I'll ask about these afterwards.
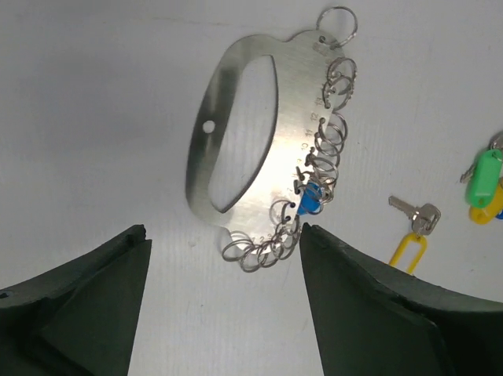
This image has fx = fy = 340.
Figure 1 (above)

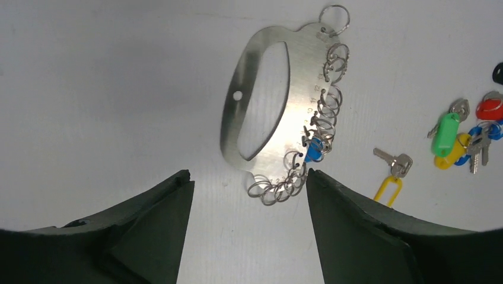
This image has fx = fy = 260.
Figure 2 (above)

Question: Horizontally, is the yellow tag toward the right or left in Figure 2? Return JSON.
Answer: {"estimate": "right"}

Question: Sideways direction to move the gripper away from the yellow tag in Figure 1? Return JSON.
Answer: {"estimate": "left"}

